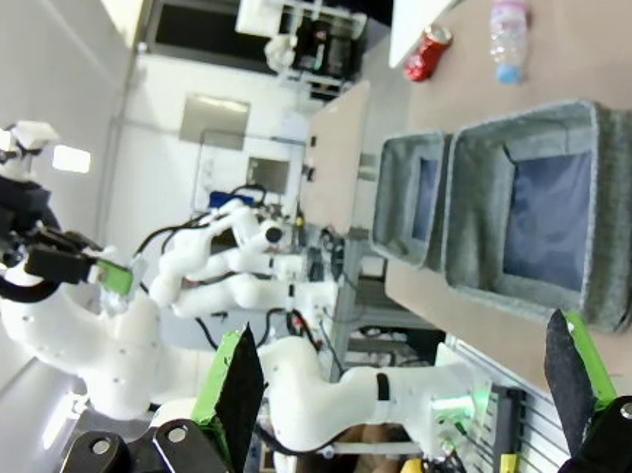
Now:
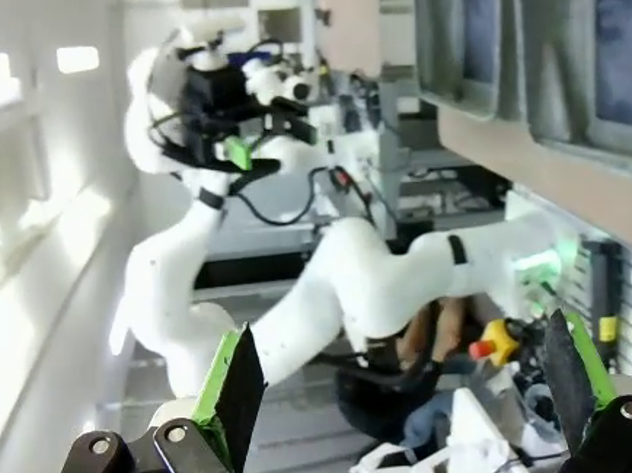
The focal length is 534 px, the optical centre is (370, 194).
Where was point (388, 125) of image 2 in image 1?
[347, 280]
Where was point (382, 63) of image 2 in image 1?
[352, 222]
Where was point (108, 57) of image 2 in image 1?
[100, 167]
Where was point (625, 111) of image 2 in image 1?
[524, 267]
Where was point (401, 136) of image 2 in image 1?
[359, 292]
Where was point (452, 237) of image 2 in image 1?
[380, 375]
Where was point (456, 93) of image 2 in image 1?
[402, 249]
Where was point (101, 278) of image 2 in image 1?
[47, 372]
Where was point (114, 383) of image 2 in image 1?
out of view
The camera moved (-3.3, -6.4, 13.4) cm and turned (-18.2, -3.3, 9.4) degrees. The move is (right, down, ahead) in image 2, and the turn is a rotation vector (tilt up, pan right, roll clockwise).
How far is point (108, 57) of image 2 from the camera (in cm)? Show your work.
In image 1: (100, 167)
Lens distortion: too large to triangulate
Depth by eye ≈ 476.9 cm
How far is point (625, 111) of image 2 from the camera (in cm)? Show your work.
In image 1: (524, 267)
Lens distortion: too large to triangulate
Depth by eye ≈ 50.2 cm
